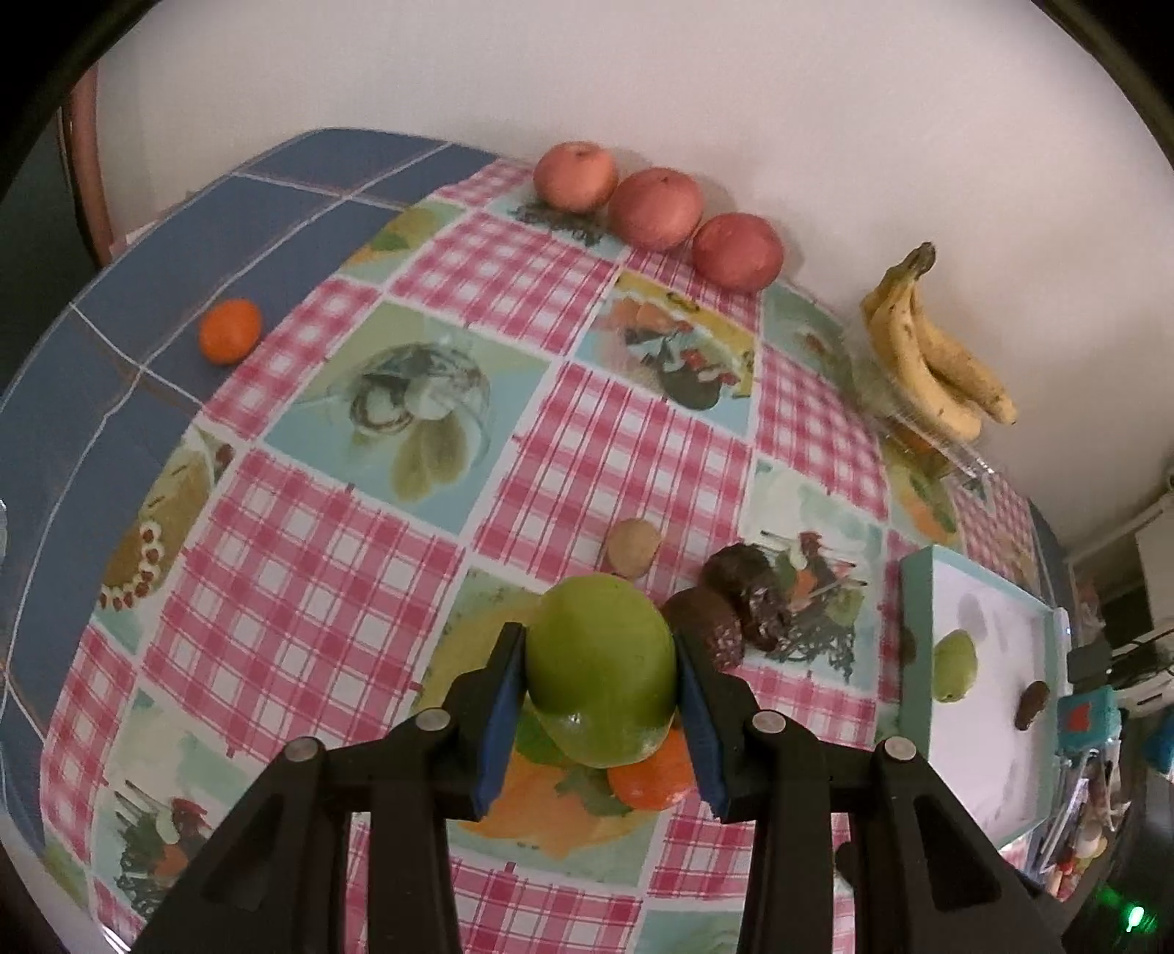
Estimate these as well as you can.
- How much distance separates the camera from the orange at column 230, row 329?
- 6.6 inches.
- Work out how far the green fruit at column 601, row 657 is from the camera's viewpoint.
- 3.7 inches.
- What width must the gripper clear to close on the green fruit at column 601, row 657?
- 1.4 inches.
